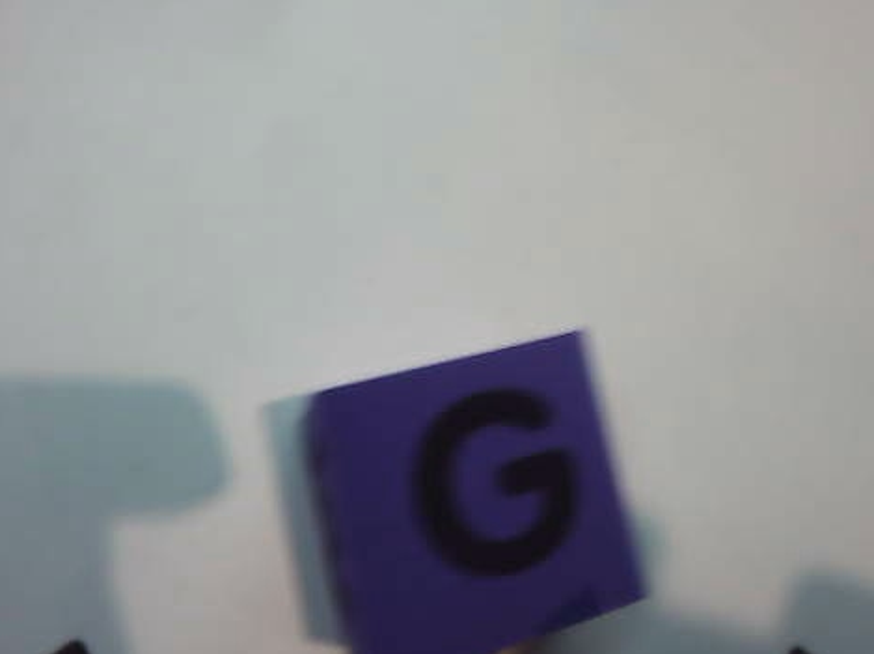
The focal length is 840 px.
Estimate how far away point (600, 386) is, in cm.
20.9
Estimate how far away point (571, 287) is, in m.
0.21
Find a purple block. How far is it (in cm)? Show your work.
Position in the image: (477, 533)
Endpoints: (435, 365), (503, 646)
Size in pixels = √((503 − 435)² + (646 − 365)²) = 289 px
Actual size ≈ 4.8 cm
Depth = focal length × actual size ÷ size in pixels = 840 × 4.8 ÷ 289 = 14.0 cm
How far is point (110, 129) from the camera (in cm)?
18.6
